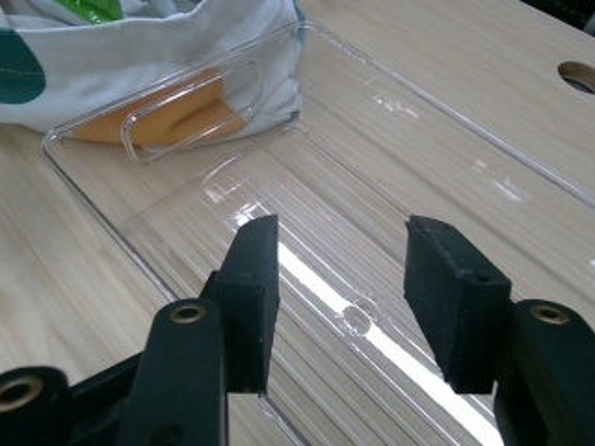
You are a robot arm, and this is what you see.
Q: Along the camera's depth axis, how much farther is the spot at pixel (406,34) than the spot at pixel (145,114)? No need to be exact.
A: 0.15 metres
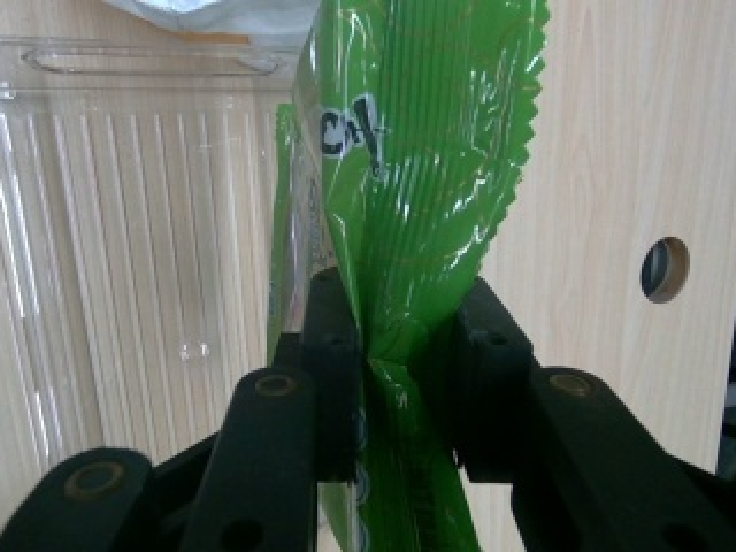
Q: Along the camera's depth axis, how much farther is the spot at pixel (37,70) than the green snack packet at pixel (415,196)? No need to be exact.
A: 0.14 metres
